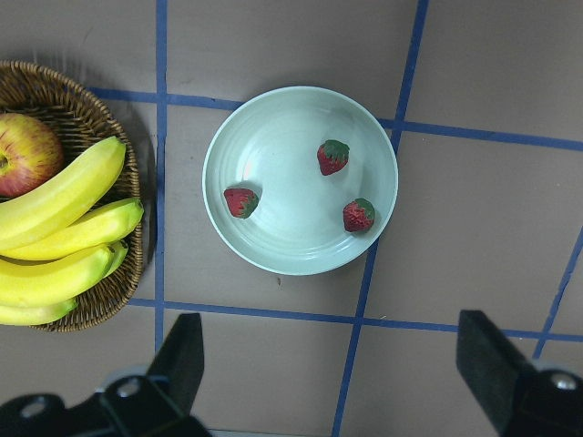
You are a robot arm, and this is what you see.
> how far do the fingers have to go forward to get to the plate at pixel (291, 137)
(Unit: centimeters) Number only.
29.3
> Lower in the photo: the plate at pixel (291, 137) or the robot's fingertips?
the robot's fingertips
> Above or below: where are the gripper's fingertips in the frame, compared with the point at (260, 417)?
above
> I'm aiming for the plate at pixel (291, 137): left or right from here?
left
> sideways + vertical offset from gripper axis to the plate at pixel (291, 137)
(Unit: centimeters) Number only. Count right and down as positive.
-2.5, -6.2
